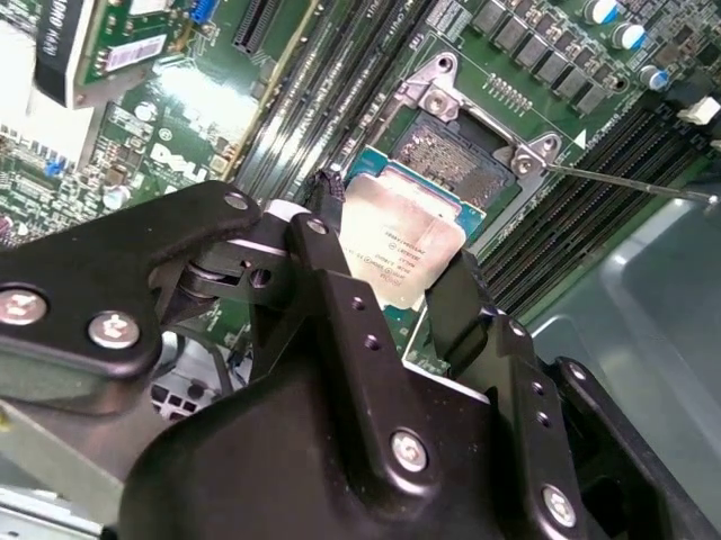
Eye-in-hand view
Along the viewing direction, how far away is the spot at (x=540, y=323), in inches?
Somewhere near 9.2 inches.

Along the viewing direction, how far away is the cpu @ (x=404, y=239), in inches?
Somewhere near 5.9 inches.

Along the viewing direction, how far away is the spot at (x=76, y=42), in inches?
Somewhere near 4.3 inches.

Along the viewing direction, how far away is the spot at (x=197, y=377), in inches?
Somewhere near 11.7 inches.

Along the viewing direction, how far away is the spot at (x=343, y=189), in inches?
Somewhere near 5.6 inches.

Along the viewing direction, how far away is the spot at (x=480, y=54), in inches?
Somewhere near 6.7 inches.

